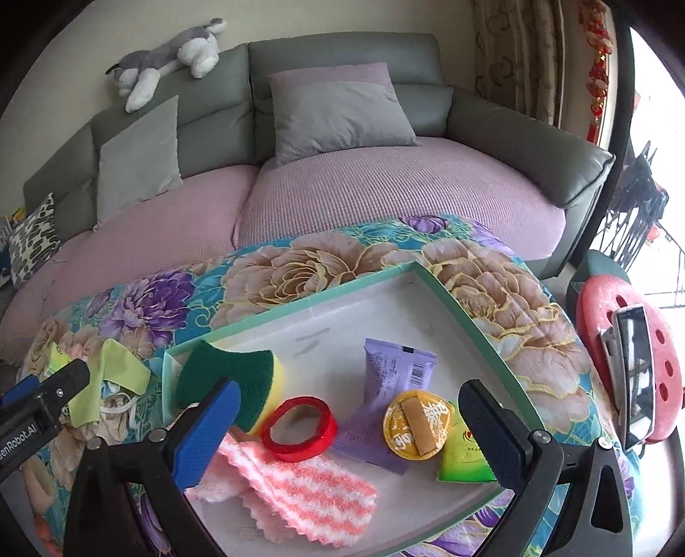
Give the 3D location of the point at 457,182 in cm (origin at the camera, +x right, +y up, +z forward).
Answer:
(23.4, 25.6, 48.6)

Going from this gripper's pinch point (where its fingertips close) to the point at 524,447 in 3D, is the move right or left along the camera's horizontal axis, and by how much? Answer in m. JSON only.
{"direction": "right", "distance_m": 0.053}

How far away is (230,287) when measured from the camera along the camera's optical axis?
323 millimetres

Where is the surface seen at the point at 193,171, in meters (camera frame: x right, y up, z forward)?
(-0.539, 0.461, 0.725)

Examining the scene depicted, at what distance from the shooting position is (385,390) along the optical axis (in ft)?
0.612

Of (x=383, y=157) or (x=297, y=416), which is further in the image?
(x=383, y=157)

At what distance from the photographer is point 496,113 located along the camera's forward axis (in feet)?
2.084

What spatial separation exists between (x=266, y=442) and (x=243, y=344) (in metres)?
0.118

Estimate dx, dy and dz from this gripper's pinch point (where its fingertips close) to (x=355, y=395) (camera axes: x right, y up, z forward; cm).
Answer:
(0.6, -4.3, 8.8)

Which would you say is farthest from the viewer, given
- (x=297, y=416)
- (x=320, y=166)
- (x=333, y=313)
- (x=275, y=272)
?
(x=320, y=166)

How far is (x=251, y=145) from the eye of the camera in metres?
0.762

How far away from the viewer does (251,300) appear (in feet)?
0.999

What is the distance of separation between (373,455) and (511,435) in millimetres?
132

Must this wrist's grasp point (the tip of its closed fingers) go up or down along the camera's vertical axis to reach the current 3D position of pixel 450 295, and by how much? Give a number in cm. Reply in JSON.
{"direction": "up", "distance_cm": 4.3}

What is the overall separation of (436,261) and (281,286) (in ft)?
0.644

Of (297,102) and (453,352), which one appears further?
(297,102)

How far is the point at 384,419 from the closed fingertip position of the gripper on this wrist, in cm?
6.3

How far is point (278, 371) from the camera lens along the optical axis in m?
0.220

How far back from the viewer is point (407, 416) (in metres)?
0.165

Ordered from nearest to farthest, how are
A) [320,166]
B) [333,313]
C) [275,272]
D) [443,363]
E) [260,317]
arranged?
[443,363] → [260,317] → [333,313] → [275,272] → [320,166]

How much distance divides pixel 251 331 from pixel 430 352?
173mm

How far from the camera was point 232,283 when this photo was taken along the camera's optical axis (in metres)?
0.328

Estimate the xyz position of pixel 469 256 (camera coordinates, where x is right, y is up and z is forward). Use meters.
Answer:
(0.161, 0.062, 0.319)

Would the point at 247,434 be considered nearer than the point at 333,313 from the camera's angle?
Yes

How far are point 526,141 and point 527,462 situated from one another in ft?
2.829

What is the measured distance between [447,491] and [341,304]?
207mm

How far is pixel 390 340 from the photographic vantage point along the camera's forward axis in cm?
24.9
